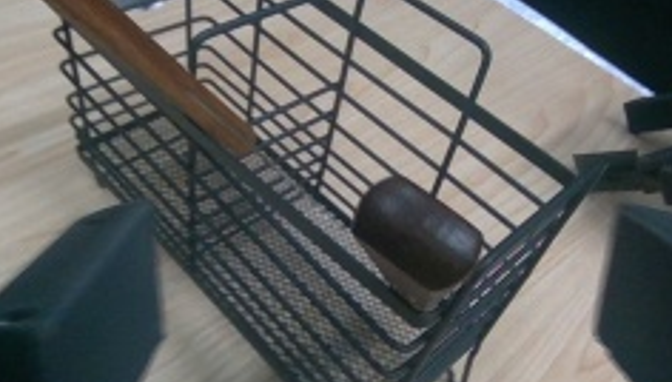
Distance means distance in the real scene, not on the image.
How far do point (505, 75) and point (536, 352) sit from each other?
225 mm

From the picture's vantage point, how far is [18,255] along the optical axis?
0.292 m

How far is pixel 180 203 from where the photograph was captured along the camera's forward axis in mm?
325

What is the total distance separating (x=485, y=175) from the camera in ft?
1.253

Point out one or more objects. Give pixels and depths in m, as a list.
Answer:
- basket (291, 149): 0.364 m
- long wooden handle (106, 24): 0.142 m

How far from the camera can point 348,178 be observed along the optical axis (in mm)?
358

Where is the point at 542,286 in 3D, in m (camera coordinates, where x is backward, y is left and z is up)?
(-0.329, -0.110, -0.051)

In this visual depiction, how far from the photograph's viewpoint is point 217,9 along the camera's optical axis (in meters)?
0.453

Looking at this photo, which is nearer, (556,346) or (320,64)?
(556,346)

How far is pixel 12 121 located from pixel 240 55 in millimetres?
148

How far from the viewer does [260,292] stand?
0.300 m

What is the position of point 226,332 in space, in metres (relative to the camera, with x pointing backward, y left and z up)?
(-0.283, 0.051, -0.065)

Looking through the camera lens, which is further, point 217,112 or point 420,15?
point 420,15

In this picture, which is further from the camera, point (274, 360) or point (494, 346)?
point (494, 346)

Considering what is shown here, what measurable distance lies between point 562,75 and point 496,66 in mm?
51

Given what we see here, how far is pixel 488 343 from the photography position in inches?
11.86

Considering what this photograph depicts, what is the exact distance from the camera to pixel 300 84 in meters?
0.412

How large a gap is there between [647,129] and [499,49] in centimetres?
12.1
